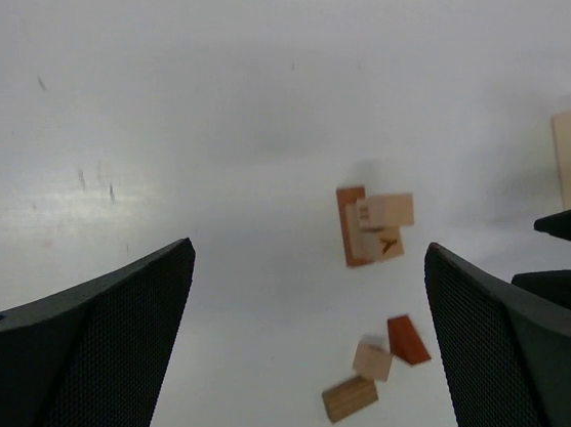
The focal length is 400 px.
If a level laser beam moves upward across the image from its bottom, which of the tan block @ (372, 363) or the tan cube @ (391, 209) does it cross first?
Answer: the tan block
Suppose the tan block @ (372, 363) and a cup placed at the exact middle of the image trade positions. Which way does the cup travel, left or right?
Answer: right
